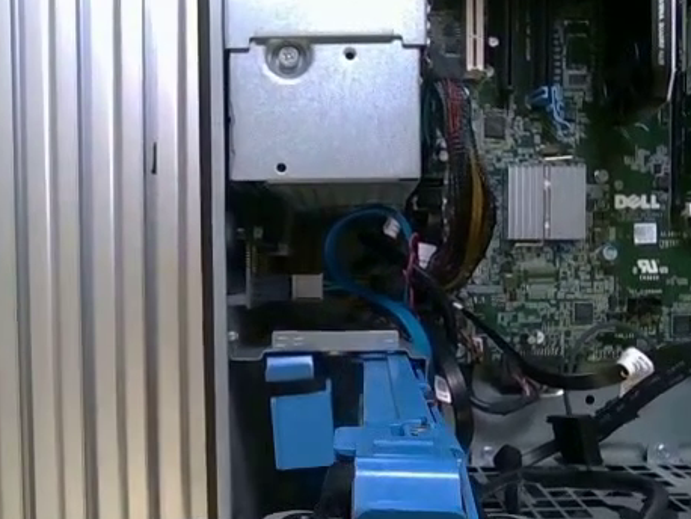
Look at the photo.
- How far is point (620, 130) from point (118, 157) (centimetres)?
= 29.5
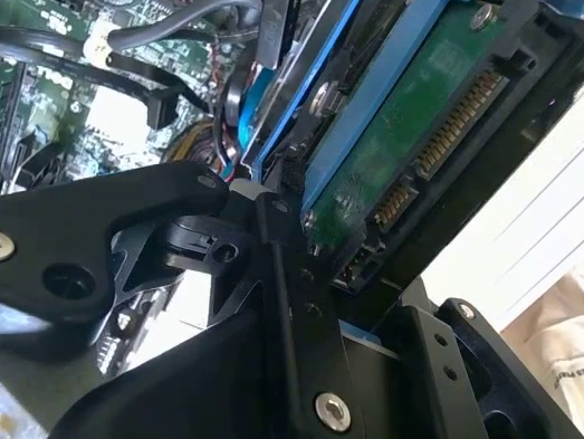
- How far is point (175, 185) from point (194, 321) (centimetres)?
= 18.2
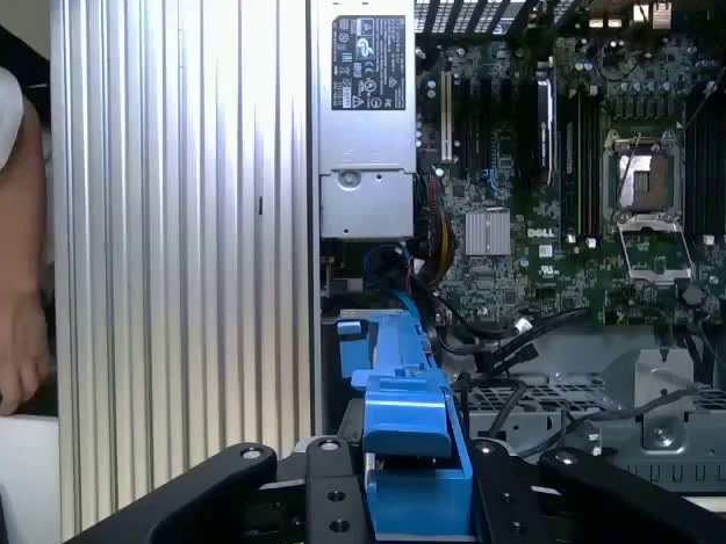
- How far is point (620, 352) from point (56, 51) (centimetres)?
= 67.0
